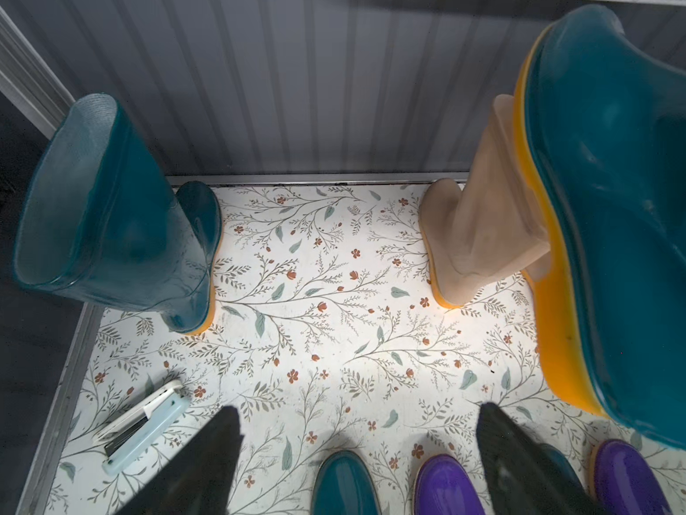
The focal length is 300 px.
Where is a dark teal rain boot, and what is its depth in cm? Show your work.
Position in the image: (343, 491)
Edges: (315, 482), (372, 482)
Size in pixels = 372 - 315 = 57 px
True size ≈ 6.8 cm
Distance from the camera = focal length × true size / size in pixels = 300 × 6.8 / 57 = 35.8 cm
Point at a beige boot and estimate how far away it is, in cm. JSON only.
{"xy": [484, 233], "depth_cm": 34.0}
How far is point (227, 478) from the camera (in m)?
0.09
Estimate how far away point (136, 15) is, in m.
0.36
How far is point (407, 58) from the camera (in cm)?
43.8
